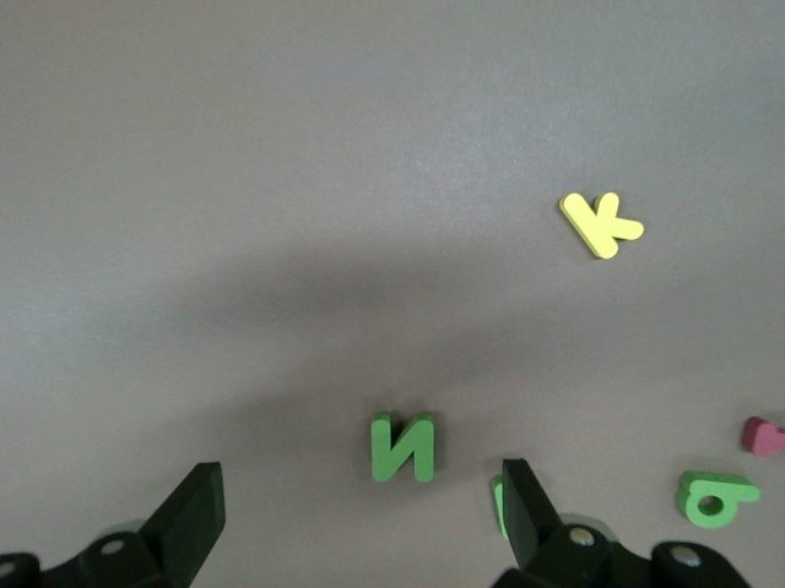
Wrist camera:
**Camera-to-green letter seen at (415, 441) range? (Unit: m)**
~0.224 meters

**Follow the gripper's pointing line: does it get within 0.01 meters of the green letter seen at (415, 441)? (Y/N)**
N

